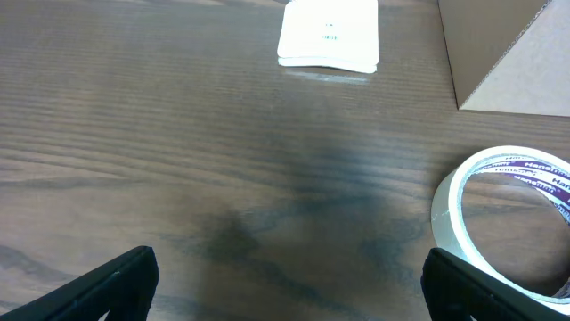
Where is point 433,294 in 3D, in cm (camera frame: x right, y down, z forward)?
(4.5, 4.1, 8.9)

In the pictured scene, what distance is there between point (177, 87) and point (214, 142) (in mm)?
61

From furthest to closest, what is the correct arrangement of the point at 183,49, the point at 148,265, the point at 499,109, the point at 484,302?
the point at 183,49, the point at 499,109, the point at 148,265, the point at 484,302

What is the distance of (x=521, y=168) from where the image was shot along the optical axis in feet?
0.585

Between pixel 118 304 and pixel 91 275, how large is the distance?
13 mm

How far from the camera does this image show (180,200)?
0.620 feet

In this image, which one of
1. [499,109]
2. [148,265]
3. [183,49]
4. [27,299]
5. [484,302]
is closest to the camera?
[484,302]

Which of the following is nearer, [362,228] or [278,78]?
[362,228]

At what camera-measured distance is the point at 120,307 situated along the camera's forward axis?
0.080 meters

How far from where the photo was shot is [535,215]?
178 millimetres

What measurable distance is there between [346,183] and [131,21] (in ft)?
0.799

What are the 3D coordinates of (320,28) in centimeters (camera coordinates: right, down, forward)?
(2.7, -10.9, 23.7)

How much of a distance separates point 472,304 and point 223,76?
0.216 m

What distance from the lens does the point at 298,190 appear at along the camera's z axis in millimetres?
190

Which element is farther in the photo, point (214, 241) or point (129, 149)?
point (129, 149)

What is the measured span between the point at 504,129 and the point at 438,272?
17.3 centimetres

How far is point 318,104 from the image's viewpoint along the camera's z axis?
0.219m

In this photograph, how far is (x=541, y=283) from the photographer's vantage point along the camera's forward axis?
16.2 centimetres

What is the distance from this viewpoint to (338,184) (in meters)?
0.191

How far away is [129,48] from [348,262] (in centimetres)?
24.8

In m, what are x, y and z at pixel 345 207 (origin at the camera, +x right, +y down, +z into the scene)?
(0.037, 0.029, 0.184)

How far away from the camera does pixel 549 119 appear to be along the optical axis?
0.209 metres

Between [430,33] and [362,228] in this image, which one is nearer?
[362,228]
